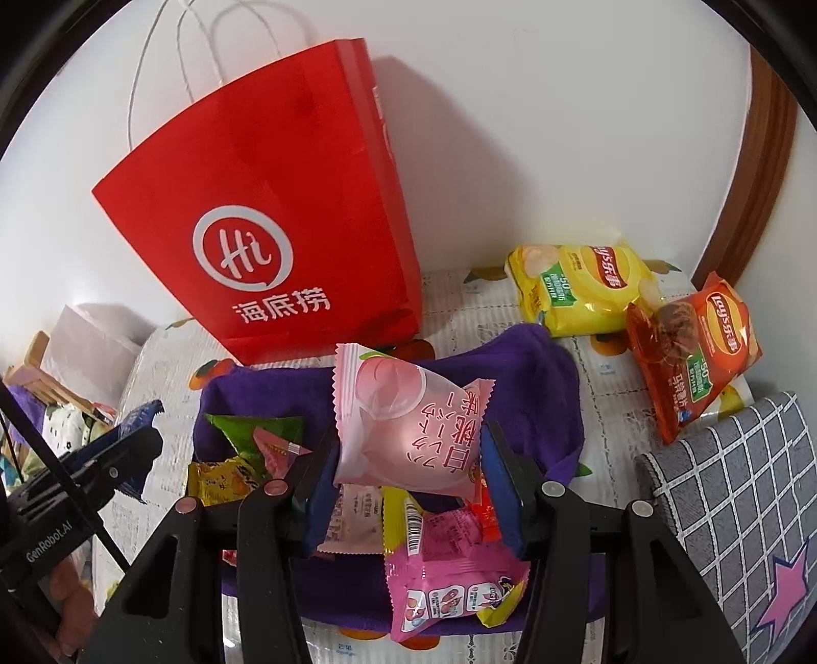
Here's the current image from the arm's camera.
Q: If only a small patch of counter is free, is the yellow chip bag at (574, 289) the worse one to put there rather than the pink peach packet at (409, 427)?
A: Yes
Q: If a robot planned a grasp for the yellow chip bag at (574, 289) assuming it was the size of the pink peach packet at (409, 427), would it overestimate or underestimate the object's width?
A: Underestimate
